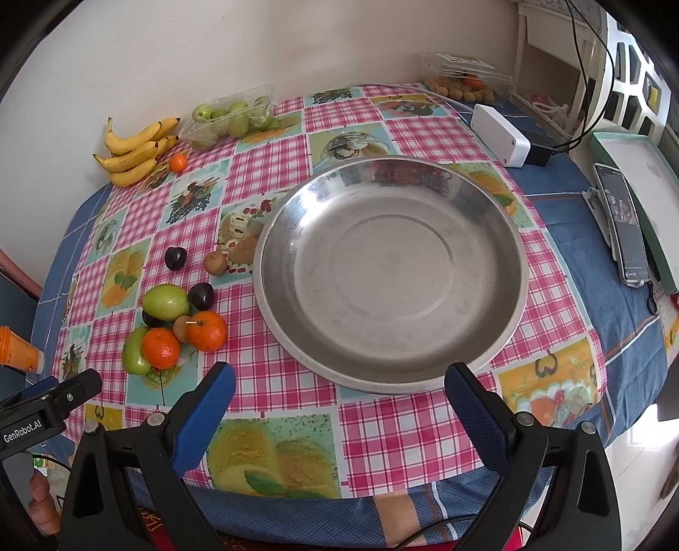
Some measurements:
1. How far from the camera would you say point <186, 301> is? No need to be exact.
23 cm
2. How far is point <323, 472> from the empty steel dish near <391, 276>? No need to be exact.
17 cm
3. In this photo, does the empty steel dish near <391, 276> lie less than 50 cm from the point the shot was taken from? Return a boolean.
true
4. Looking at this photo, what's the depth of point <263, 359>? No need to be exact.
21 cm
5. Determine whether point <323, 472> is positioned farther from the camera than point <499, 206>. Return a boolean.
false
